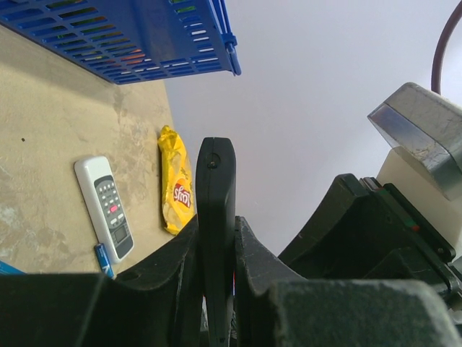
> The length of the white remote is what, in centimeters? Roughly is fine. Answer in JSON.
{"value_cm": 13}
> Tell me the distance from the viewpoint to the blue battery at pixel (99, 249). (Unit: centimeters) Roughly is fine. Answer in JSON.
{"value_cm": 33}
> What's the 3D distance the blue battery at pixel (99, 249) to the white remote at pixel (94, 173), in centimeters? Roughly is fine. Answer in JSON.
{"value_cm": 9}
